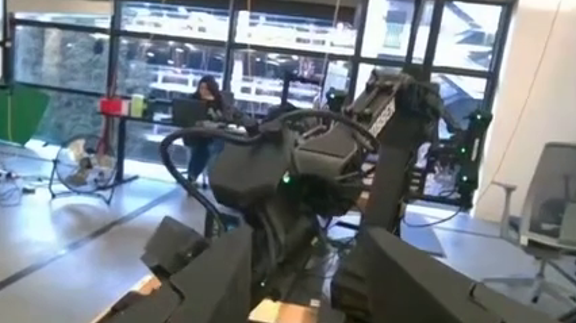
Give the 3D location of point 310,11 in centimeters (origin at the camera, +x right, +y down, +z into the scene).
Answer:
(21.1, -145.7, 430.7)

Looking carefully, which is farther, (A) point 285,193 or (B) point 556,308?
(B) point 556,308

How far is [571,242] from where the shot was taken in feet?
8.498

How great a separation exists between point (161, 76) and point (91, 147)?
40.45 inches

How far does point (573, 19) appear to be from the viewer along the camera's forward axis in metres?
3.734

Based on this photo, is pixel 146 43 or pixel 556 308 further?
pixel 146 43

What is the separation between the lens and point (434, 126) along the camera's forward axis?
0.600 meters

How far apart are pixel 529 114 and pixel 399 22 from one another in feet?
4.655

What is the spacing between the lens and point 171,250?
1.026ft

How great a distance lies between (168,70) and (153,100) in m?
0.461

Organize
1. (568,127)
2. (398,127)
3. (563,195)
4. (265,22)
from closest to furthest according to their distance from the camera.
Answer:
(398,127) < (563,195) < (568,127) < (265,22)

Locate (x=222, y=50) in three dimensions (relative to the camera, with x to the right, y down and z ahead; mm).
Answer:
(-668, -1118, 4435)

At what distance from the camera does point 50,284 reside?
2332 mm

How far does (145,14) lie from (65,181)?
6.161ft

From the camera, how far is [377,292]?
0.095 m

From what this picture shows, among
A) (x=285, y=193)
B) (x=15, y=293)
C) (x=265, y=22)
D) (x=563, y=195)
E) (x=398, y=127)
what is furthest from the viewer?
(x=265, y=22)

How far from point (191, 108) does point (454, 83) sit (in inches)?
95.64

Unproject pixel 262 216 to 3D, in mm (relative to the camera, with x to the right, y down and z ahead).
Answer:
(-21, 45, 355)

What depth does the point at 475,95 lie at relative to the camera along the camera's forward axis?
407.0 cm

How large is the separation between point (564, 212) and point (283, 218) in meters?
2.838

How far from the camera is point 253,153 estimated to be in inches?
14.00

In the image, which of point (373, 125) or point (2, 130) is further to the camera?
point (2, 130)

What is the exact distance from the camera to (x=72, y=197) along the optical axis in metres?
3.892
